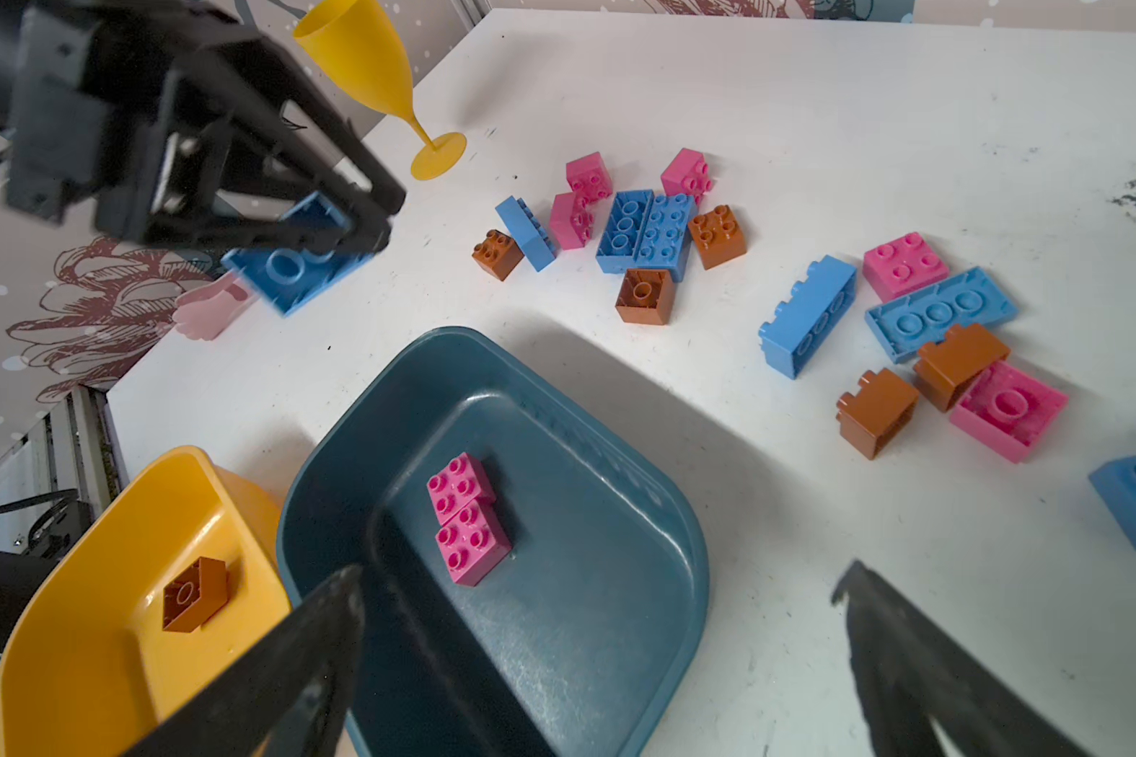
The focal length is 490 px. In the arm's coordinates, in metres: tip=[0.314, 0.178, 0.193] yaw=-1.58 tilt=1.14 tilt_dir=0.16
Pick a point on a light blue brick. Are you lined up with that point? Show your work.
Light blue brick: pixel (291, 268)
Where the gripper would land if lowered vertically: (733, 660)
Offset right in the image ≈ -0.142 m
Offset up in the image ≈ 0.126 m
Image right, in the arm's axes = (cos(yaw), sin(yaw)) = (cos(-1.58), sin(-1.58)) = (-0.009, -1.000)
Image up, in the arm's axes = (-sin(yaw), cos(yaw)) = (1.000, -0.009)
Move = offset right · image right + offset up · image up = -0.142 · (-0.009, -1.000) + 0.126 · (1.000, -0.009) = (0.127, 0.141) m
New position = tip + move = (0.314, 0.178) + (0.127, 0.141) = (0.441, 0.319) m
Distance to move = √(0.127² + 0.141²) = 0.190 m
Lined up (within 0.02 m)? 0.190 ≥ 0.02, so no
